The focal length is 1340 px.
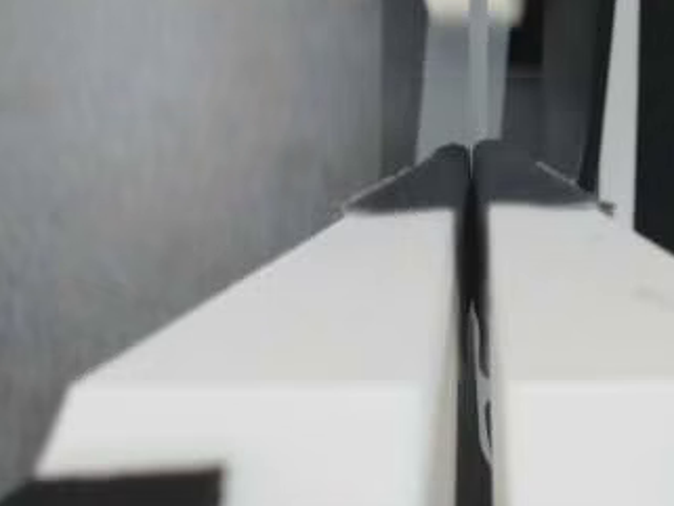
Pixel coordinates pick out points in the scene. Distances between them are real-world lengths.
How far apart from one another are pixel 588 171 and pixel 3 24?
0.587ft

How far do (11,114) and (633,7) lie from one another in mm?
178

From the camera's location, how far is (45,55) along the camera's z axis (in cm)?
38.6

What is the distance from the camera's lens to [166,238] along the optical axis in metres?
0.38

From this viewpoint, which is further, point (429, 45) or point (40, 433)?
point (40, 433)

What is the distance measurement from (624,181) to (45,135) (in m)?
0.16

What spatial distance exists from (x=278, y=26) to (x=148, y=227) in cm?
6.7

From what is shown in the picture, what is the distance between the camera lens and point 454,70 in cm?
29.5

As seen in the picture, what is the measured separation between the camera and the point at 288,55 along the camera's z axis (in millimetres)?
364

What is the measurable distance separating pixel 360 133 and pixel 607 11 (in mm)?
82

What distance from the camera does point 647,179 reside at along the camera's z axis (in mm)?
337

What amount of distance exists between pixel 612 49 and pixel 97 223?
0.15 metres

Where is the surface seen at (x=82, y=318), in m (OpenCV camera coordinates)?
(-0.071, 0.018, 0.387)

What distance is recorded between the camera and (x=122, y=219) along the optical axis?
382 mm

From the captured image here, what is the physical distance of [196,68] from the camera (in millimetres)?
372

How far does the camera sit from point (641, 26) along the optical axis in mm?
335

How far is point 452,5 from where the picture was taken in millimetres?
296

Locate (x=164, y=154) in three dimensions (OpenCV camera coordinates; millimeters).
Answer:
(-48, -28, 377)

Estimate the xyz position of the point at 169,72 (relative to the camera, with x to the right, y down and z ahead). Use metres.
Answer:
(-0.046, -0.050, 0.375)
